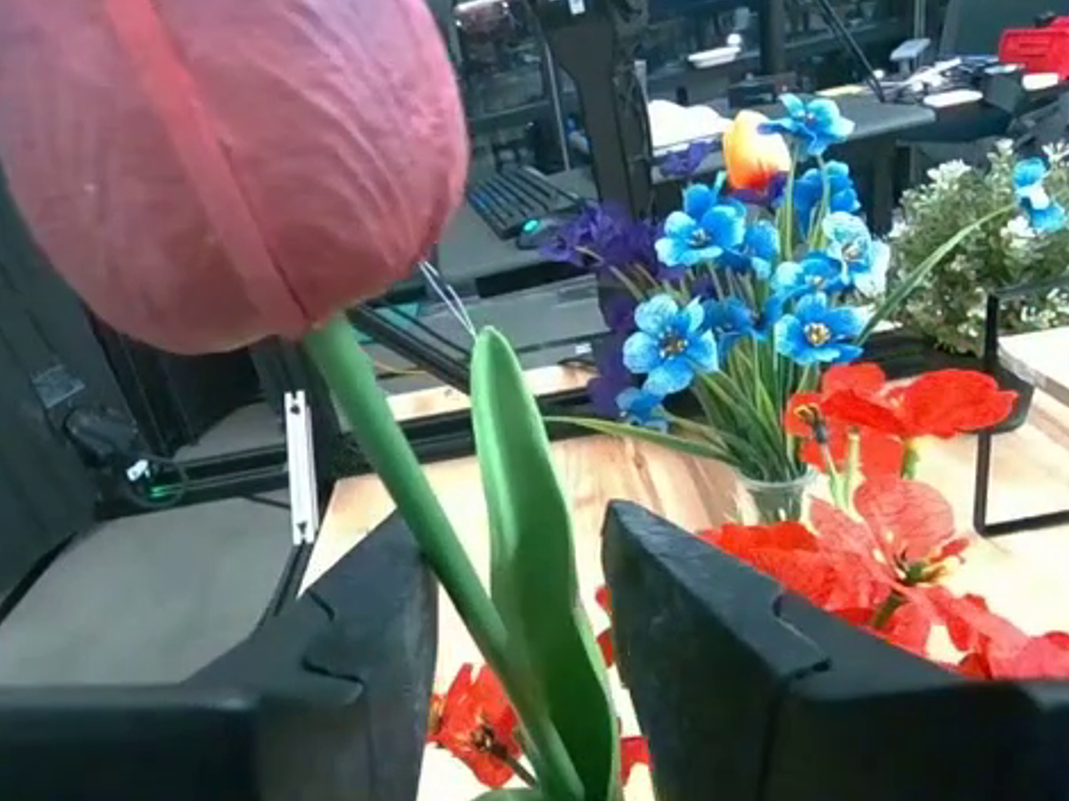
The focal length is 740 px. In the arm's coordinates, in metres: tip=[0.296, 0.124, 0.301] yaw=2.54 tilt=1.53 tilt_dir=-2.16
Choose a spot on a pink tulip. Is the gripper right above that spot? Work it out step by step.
Pink tulip: at (226, 146)
Going straight down, the gripper lands at: (533, 524)
Offset right in the picture ≈ -0.018 m
Offset up in the picture ≈ -0.017 m, ignoring height (the point only appears above the landing spot because of the viewpoint)
Picture right, in the arm's axes = (cos(yaw), sin(yaw)) = (cos(2.54), sin(2.54)) = (-0.824, 0.566)
Picture up, in the arm's axes = (-sin(yaw), cos(yaw)) = (-0.566, -0.824)
Move = offset right × picture right + offset up × picture up = -0.018 × (-0.824, 0.566) + (-0.017) × (-0.566, -0.824) = (0.024, 0.004) m
Target = tip + move = (0.296, 0.124) + (0.024, 0.004) = (0.320, 0.128) m
Distance to move = √(0.024² + 0.004²) = 0.024 m
Lined up (within 0.02 m)? 0.024 ≥ 0.02, so no
